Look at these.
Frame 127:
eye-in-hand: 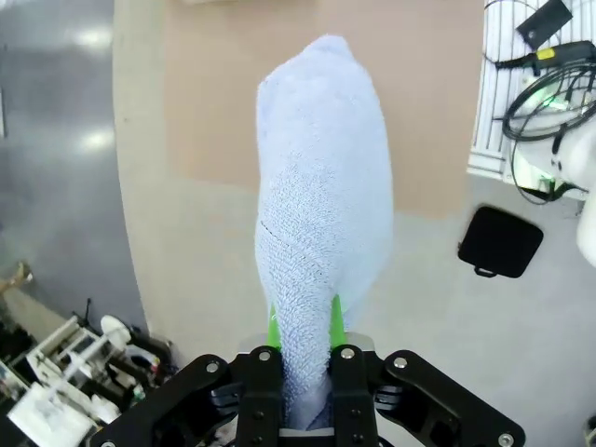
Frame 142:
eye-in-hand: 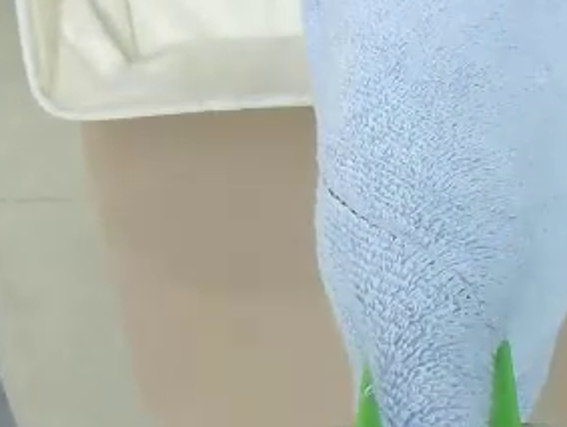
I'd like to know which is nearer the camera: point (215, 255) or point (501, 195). point (501, 195)
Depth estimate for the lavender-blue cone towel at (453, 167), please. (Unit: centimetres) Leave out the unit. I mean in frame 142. 13.5
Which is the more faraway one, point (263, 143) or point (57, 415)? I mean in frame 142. point (57, 415)
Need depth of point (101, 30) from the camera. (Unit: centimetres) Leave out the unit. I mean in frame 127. 150.2
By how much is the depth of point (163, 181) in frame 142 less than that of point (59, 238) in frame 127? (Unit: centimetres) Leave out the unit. 178.6
